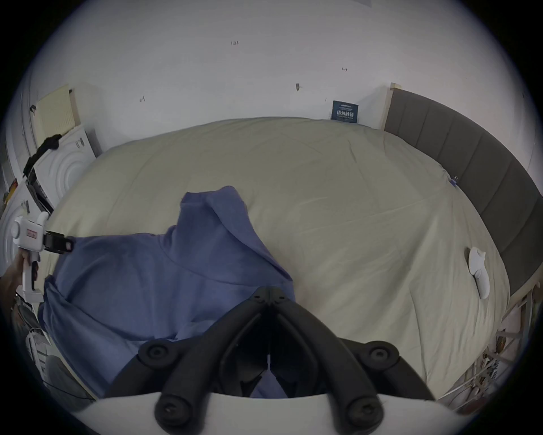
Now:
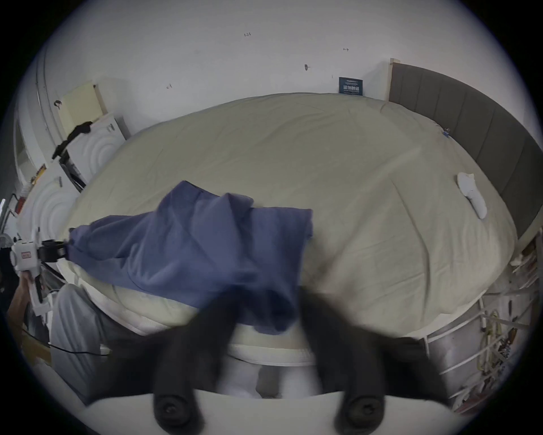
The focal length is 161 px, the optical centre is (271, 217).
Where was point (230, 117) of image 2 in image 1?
[202, 155]
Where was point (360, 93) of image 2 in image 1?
[354, 120]
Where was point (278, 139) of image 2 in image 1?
[264, 218]
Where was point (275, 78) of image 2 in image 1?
[261, 98]
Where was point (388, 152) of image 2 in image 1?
[408, 238]
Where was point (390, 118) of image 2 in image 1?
[398, 164]
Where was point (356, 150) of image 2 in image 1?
[373, 245]
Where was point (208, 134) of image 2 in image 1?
[170, 185]
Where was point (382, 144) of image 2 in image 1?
[400, 224]
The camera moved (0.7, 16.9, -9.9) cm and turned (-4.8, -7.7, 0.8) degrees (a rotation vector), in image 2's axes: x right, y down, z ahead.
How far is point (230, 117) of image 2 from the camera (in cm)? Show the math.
Same point in image 1: (202, 155)
Lens distortion: too large to triangulate
Depth ≈ 53.7 cm
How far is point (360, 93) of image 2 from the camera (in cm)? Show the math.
Same point in image 1: (354, 120)
Lens distortion: too large to triangulate
Depth ≈ 78.3 cm
